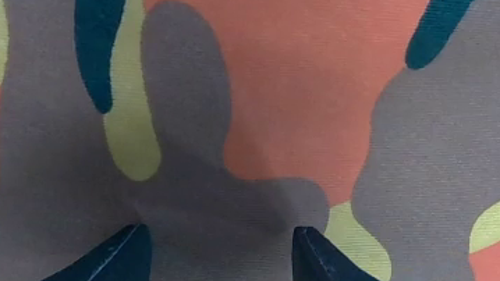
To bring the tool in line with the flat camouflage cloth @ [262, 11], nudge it right.
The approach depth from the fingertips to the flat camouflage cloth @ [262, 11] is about 3.4 cm.
